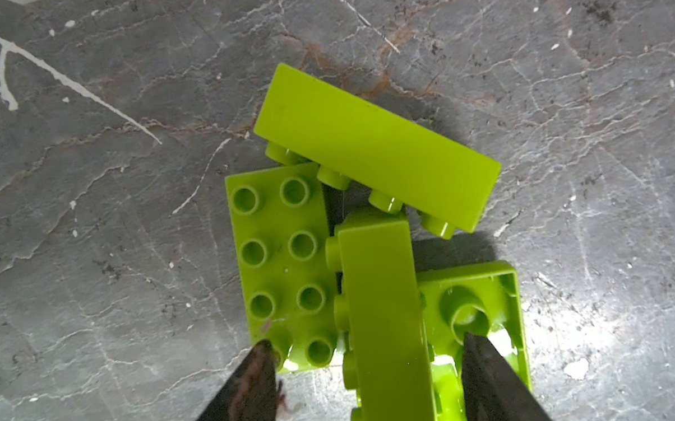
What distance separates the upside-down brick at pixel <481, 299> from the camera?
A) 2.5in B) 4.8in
B) 4.8in
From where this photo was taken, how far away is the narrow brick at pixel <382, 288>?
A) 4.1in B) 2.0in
A) 4.1in
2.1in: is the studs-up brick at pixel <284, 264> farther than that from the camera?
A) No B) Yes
B) Yes
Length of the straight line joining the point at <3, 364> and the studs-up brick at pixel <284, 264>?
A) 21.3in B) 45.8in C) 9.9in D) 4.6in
D) 4.6in
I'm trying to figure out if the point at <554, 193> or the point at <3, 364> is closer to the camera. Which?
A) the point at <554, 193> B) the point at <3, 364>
A) the point at <554, 193>
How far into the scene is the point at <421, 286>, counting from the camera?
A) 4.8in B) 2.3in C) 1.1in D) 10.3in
A) 4.8in
